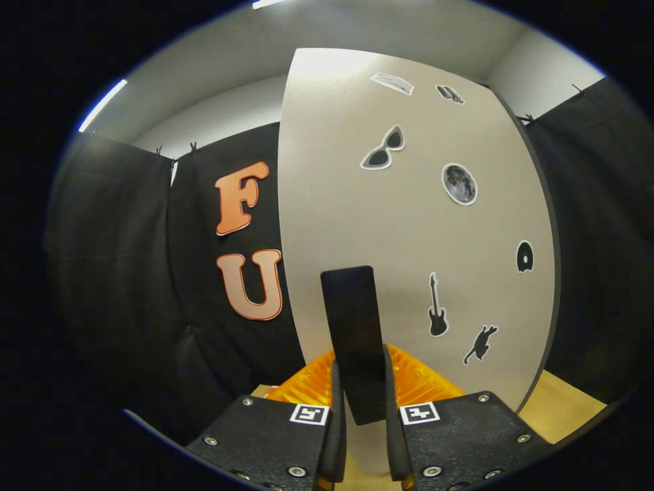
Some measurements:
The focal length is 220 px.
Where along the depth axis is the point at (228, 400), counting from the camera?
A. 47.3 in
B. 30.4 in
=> B
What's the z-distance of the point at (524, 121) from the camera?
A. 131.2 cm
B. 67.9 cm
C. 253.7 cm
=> B
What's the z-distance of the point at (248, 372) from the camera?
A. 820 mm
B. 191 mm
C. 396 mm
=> A
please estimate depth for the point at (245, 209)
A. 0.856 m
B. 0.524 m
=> A
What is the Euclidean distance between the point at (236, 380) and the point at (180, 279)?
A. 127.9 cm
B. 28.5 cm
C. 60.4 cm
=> C
